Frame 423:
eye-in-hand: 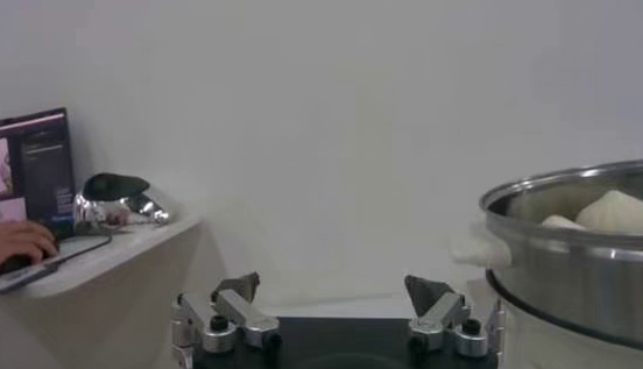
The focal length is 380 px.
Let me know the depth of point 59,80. 807 mm
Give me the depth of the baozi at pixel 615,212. 387 mm
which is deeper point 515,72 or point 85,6 point 85,6
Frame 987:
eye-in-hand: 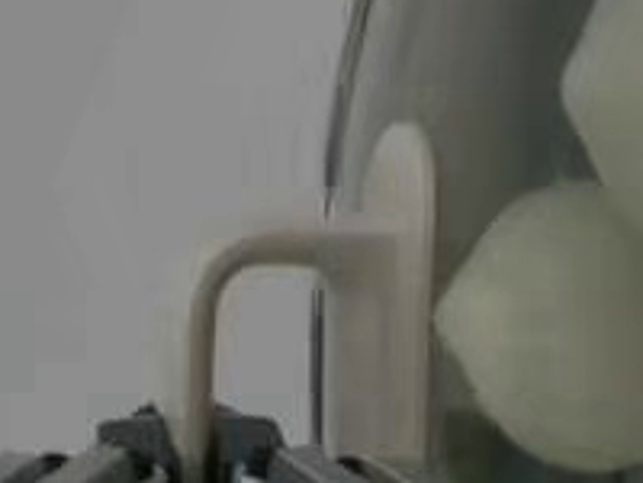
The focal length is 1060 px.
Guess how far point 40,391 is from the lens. 529 mm
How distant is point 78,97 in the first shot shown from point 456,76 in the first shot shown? 759 mm
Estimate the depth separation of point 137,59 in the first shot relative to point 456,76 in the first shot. 107 mm
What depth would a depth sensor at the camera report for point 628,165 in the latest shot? 235 mm
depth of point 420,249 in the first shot 704 mm
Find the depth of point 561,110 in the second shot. 289 mm
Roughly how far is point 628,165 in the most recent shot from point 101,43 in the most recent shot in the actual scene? 332 mm
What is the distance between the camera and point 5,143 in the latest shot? 505 mm
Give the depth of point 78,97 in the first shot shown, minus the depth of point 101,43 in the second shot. 295 mm
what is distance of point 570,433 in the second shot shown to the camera 273 mm
